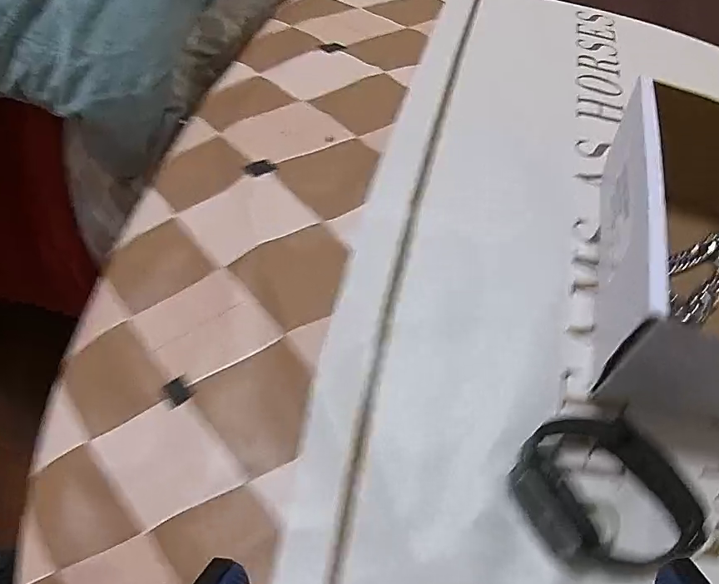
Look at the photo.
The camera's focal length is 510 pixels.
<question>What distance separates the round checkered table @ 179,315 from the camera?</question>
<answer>22.8 centimetres</answer>
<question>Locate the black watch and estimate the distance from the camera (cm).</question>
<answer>602,495, 16.3 centimetres</answer>
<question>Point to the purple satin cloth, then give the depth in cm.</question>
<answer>purple satin cloth not visible</answer>
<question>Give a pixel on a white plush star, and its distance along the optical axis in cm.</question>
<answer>not visible</answer>
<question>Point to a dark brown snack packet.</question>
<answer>not in the image</answer>
